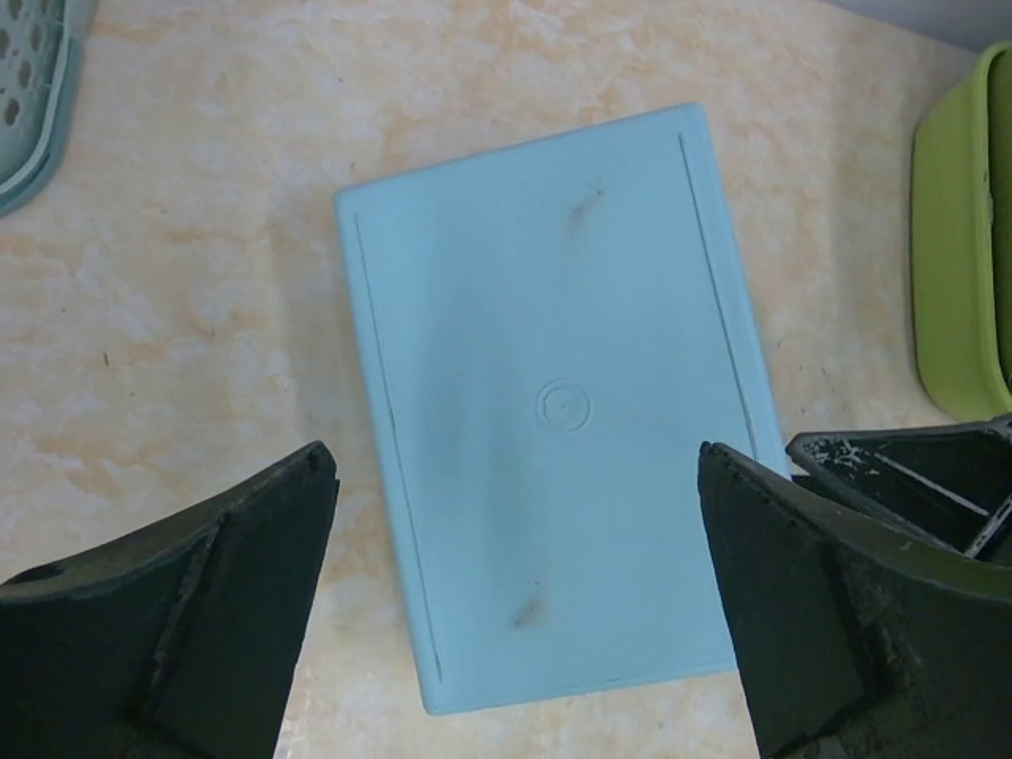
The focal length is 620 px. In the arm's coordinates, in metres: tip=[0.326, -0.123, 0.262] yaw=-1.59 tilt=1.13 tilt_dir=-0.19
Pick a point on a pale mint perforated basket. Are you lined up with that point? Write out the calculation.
Pale mint perforated basket: pixel (43, 32)
Where the gripper would land if lowered straight down: (415, 490)
Gap right in the image ≈ -0.200 m
Gap up in the image ≈ 0.240 m
Image right, in the arm's axes = (cos(yaw), sin(yaw)) = (cos(-1.59), sin(-1.59)) = (-0.019, -1.000)
Image up, in the arm's axes = (-sin(yaw), cos(yaw)) = (1.000, -0.019)
Move = gap right × image right + gap up × image up = -0.200 × (-0.019, -1.000) + 0.240 × (1.000, -0.019) = (0.244, 0.195) m
Goal = tip + move = (0.326, -0.123) + (0.244, 0.195) = (0.570, 0.072) m
Distance to move = √(0.244² + 0.195²) = 0.312 m
Lined up (within 0.02 m)? 0.312 ≥ 0.02, so no
